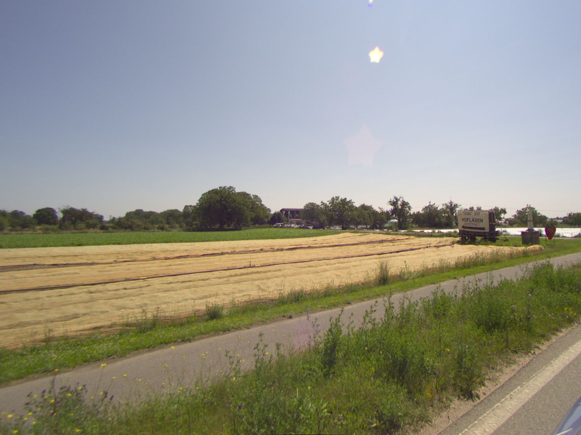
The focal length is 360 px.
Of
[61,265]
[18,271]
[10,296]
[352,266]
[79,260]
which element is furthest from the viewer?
[79,260]

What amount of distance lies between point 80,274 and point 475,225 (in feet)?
105

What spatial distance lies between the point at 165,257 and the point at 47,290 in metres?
15.2

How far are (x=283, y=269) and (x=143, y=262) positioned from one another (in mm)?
10130

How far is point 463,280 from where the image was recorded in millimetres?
11295

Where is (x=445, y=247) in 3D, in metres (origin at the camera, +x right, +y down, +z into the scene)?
(13.00, 2.43, 29.65)

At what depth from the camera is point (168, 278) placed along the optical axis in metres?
16.1

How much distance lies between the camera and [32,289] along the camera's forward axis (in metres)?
14.1

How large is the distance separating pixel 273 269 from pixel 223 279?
3.76 meters

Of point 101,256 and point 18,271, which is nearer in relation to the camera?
point 18,271

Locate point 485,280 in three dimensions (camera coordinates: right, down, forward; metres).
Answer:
(6.19, 1.92, 11.17)

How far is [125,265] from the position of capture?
22361mm

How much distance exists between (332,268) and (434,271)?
5995 millimetres

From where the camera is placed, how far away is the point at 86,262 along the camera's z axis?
25705 millimetres

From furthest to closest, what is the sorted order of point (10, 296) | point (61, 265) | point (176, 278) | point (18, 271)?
point (61, 265)
point (18, 271)
point (176, 278)
point (10, 296)

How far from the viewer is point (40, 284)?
15.3 metres

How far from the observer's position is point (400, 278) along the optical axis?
12297mm

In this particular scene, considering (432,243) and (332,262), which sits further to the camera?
(432,243)

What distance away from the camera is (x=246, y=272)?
17.5 metres

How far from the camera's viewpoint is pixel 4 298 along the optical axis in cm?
1244

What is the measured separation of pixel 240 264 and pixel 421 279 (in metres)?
11.6

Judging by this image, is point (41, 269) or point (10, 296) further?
point (41, 269)

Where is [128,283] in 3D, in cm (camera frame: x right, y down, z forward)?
(-649, 256, 1488)
